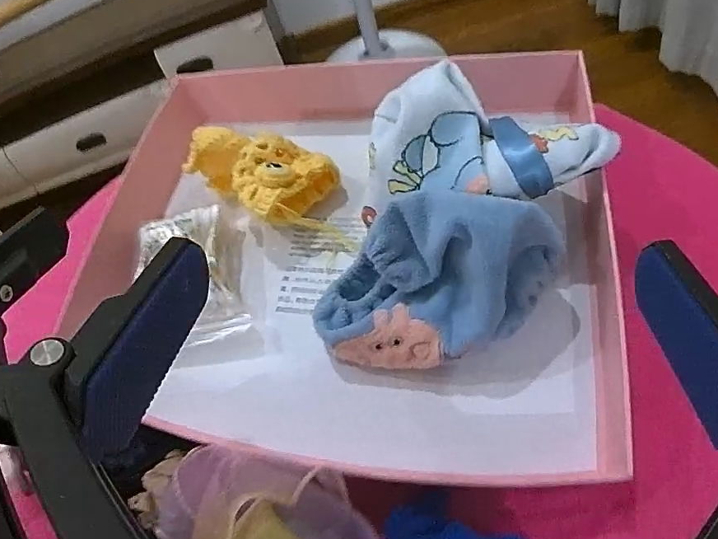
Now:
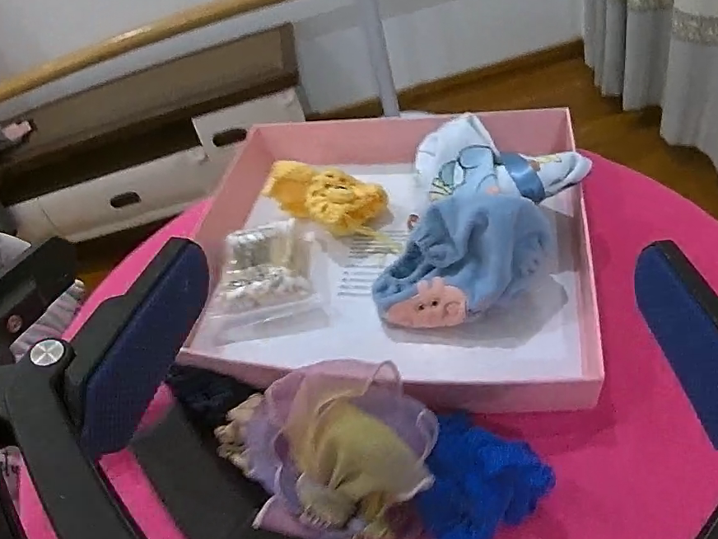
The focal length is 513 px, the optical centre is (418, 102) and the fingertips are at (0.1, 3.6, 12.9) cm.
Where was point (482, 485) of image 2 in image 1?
out of view
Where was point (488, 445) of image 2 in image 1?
out of view
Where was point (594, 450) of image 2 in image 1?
[608, 537]
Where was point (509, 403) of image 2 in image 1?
[503, 482]
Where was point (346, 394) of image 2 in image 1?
[271, 496]
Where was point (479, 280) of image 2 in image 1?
[459, 311]
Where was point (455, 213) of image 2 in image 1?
[424, 219]
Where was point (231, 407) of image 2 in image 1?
[145, 469]
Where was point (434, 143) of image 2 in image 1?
[396, 107]
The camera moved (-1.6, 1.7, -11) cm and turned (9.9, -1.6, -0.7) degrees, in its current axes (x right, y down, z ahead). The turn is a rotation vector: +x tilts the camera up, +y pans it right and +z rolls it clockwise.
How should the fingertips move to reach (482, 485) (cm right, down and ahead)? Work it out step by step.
Same point in image 1: out of view, so can't triangulate
Depth by eye ≈ 18.1 cm
Right of the camera ≈ 2.9 cm
Down from the camera ≈ 17.2 cm
From the fingertips = (right, down, depth) − fingertips = (2.9, 17.2, 18.1) − (0.1, 3.6, 12.9) = (2.8, 13.6, 5.2) cm
Between the fingers? no
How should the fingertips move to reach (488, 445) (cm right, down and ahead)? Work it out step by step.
Same point in image 1: out of view, so can't triangulate
Depth by eye ≈ 20.3 cm
Right of the camera ≈ 3.4 cm
Down from the camera ≈ 16.4 cm
From the fingertips = (right, down, depth) − fingertips = (3.4, 16.4, 20.3) − (0.1, 3.6, 12.9) = (3.3, 12.8, 7.4) cm
Between the fingers? no
